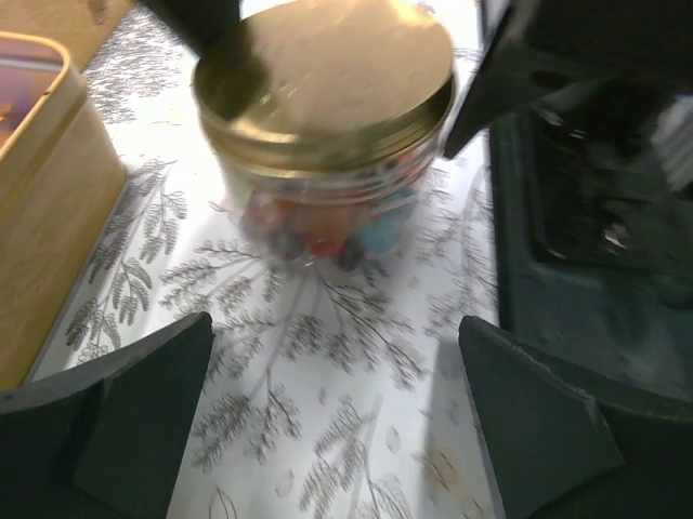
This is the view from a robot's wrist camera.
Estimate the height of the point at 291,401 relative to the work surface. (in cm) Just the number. 0.0
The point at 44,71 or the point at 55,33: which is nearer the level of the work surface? point at 55,33
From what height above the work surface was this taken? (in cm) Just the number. 14.8
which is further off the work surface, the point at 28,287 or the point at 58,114 point at 58,114
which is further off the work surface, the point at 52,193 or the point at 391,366 point at 52,193
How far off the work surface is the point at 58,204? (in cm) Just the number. 2.9
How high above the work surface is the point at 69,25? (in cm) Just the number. 2.1
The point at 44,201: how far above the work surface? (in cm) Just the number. 3.5
